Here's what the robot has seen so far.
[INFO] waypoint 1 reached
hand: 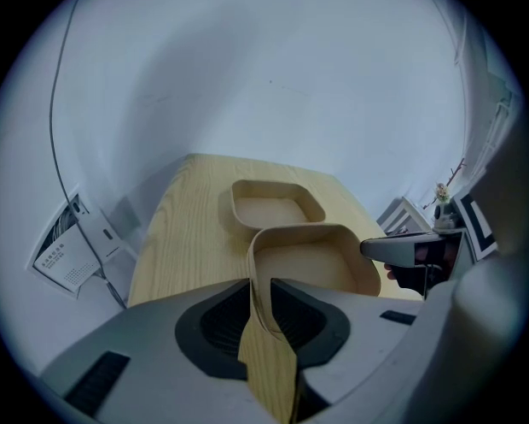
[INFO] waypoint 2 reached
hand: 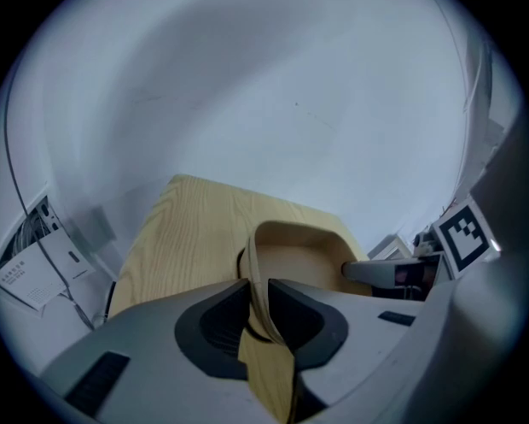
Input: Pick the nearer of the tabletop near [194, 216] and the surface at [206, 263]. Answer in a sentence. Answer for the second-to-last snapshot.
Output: It looks like the surface at [206, 263] is nearer.
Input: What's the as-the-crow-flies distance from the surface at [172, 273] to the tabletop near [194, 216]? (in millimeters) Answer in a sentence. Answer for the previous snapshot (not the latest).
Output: My estimate is 97 mm.
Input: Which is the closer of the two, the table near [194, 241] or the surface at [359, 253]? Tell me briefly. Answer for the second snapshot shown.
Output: Should be the table near [194, 241].
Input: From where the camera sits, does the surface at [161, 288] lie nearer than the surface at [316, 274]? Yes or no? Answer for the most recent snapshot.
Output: Yes.
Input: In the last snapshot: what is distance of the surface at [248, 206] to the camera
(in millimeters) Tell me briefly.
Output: Looks like 298 mm.
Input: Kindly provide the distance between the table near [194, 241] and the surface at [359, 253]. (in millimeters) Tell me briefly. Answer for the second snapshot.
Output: Around 469 mm.
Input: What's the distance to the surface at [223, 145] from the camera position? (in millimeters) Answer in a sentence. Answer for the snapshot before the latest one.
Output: It's roughly 364 mm from the lens.
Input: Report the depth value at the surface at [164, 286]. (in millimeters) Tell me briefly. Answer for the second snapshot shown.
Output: Estimated at 115 mm.
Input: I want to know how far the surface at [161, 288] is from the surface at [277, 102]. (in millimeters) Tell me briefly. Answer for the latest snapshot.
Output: 366 mm or so.
